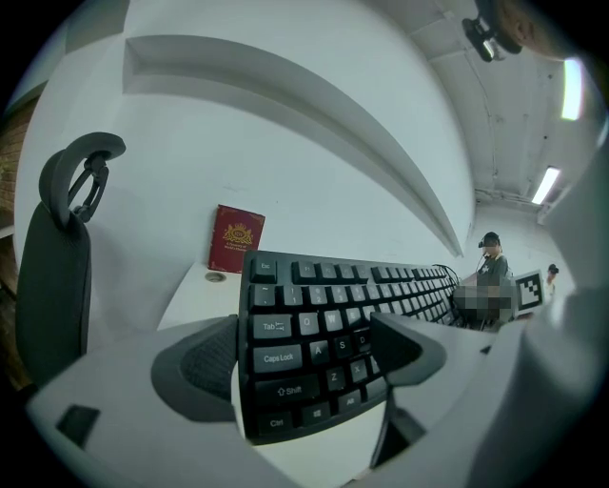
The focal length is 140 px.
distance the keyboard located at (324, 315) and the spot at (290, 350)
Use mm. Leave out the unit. 33
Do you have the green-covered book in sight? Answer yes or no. no
